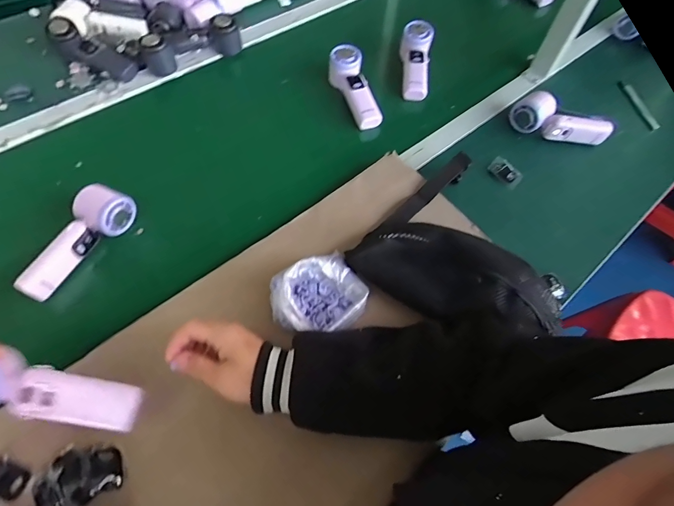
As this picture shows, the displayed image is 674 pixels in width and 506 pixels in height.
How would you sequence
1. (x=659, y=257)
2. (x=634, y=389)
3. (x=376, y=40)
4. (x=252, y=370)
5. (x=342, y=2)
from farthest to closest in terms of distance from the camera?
(x=659, y=257), (x=376, y=40), (x=342, y=2), (x=252, y=370), (x=634, y=389)

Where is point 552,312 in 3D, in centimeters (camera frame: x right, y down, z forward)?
(26.8, 7.4, 48.9)

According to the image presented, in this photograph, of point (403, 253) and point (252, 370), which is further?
point (403, 253)

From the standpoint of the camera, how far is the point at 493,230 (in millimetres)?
1191

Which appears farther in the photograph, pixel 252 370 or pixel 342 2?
pixel 342 2

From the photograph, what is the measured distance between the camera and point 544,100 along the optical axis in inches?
25.64

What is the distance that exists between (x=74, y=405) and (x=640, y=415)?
1.473 feet

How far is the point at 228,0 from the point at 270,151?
12.01 inches

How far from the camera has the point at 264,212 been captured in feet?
2.900

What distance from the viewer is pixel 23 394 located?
359 mm

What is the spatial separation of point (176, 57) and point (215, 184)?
255 mm

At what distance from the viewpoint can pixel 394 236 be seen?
0.512 m

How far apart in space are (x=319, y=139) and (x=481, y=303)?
451 mm

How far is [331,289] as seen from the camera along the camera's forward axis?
511 mm

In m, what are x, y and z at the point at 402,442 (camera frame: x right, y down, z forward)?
(0.067, 0.196, 0.406)

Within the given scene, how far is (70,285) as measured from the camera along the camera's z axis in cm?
53.2

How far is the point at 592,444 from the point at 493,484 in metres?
0.067

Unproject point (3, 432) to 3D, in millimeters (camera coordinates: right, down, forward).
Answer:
(-354, 191, 418)

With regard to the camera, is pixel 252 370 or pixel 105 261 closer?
pixel 252 370

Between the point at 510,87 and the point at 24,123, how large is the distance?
2.964ft

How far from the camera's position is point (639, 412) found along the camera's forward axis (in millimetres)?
220

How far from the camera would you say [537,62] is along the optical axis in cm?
82.6

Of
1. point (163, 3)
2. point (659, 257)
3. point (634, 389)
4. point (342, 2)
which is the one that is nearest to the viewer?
point (634, 389)
